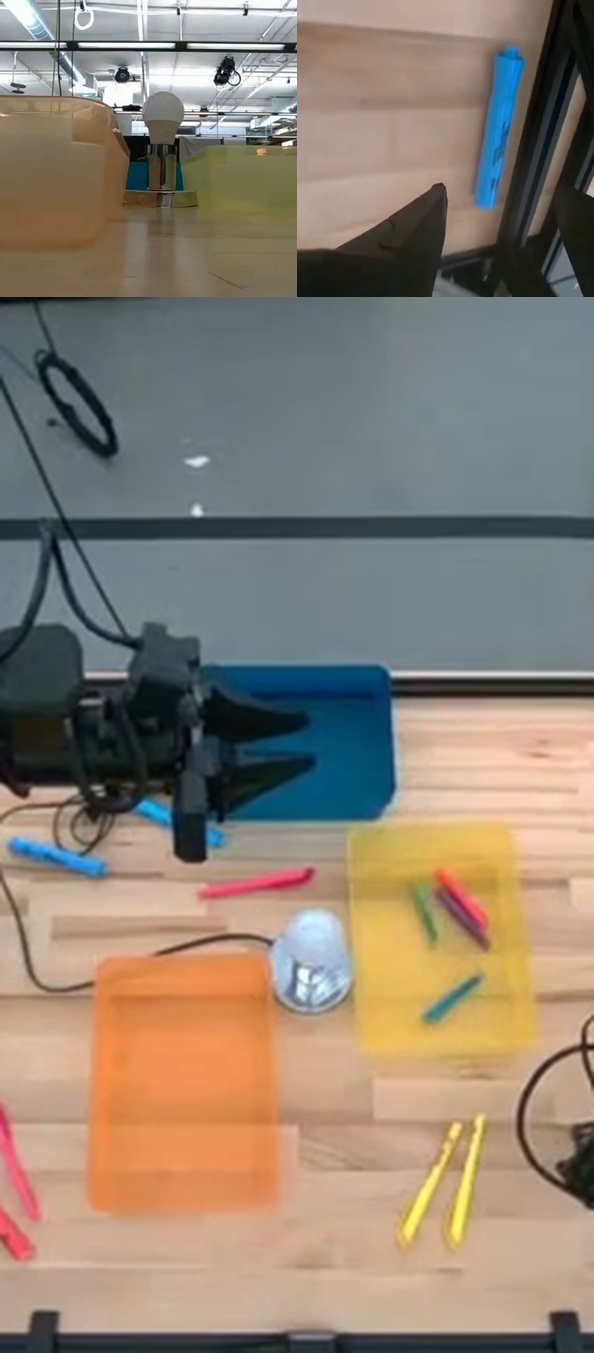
**How close are the fingertips to the light blue marker at 497,133, distance-wise?
A) 3.2in
B) 11.1in
C) 6.0in**
A) 3.2in

